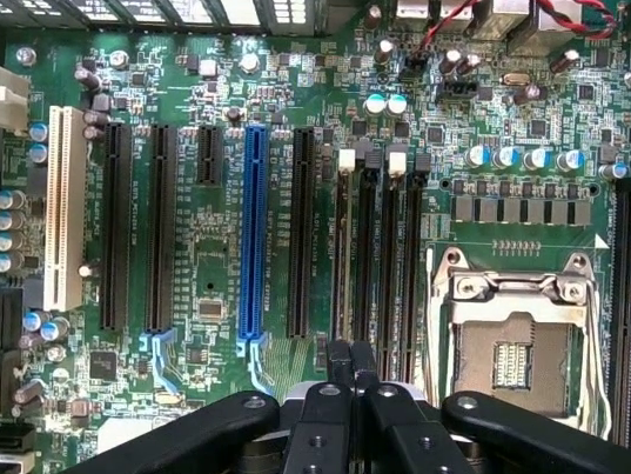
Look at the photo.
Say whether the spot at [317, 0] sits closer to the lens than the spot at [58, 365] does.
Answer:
Yep
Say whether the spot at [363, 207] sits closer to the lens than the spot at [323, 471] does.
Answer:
Nope
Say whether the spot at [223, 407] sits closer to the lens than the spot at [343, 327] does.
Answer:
Yep
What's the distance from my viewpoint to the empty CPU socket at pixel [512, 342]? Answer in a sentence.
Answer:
From the viewpoint of this photo, the empty CPU socket at pixel [512, 342] is 204 millimetres away.
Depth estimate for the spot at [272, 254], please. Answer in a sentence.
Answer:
The z-distance from the camera to the spot at [272, 254] is 205 millimetres.
